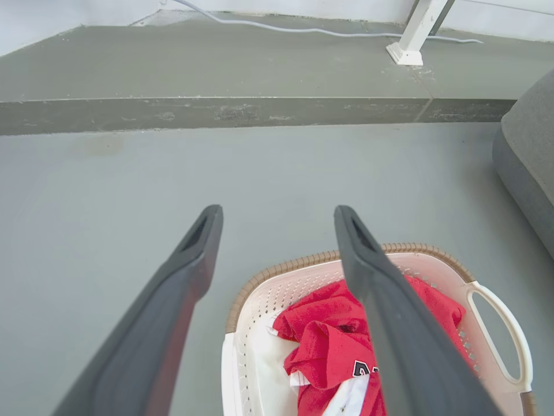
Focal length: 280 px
Q: Let me know the depth of the basket at pixel [304, 264].
A: 30.7 cm
Q: Please compare the low concrete step at pixel [187, 109] and point [366, 383] and say which is nearer to the camera.
A: Point [366, 383]
Q: What is the true 3D distance from point [366, 383] to the low concrete step at pixel [187, 109]?
A: 49.4 cm
